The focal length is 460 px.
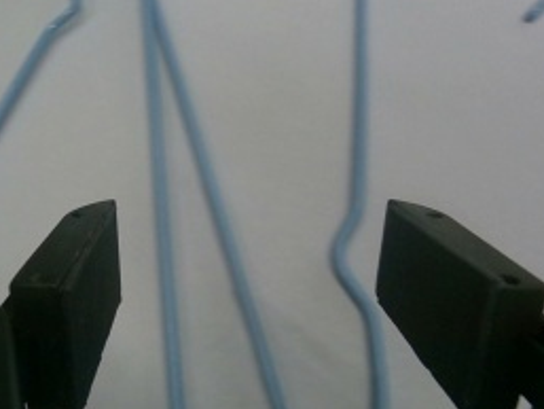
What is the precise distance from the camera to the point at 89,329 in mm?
73

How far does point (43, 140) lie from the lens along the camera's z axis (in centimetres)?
18.9

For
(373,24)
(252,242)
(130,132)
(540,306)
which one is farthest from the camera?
(373,24)

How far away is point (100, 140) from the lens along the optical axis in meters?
0.19

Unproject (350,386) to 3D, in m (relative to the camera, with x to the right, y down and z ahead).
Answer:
(0.025, 0.059, 0.152)

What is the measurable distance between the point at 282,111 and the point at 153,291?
0.305 feet

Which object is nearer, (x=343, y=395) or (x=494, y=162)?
(x=343, y=395)

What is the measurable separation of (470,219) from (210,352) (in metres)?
0.11

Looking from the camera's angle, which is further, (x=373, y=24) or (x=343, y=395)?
(x=373, y=24)

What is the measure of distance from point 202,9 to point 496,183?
6.00 inches

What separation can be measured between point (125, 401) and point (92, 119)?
0.388 feet

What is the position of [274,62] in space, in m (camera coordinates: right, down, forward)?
(0.000, -0.064, 0.211)

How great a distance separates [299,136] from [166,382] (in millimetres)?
109

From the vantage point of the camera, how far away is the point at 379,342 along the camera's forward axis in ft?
0.52

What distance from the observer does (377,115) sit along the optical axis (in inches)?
7.86

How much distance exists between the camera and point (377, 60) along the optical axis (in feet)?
0.70

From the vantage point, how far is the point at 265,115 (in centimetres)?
19.8

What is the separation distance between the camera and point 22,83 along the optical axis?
20.2cm

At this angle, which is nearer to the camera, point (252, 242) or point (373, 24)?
point (252, 242)

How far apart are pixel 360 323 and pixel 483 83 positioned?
0.389ft

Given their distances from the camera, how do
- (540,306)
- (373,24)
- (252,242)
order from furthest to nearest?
1. (373,24)
2. (252,242)
3. (540,306)

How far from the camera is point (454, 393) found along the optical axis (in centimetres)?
8.1

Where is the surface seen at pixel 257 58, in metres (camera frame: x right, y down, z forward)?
(-0.007, -0.067, 0.213)
